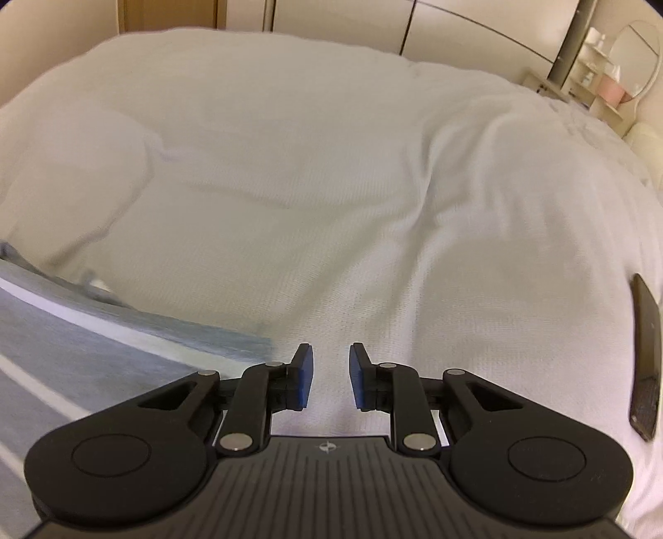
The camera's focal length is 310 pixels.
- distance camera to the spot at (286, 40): 606 mm.
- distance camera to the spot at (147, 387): 157 mm.
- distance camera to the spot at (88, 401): 144 mm.
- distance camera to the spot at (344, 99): 409 mm.
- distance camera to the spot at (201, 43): 567 mm.
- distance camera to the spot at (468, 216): 245 mm.
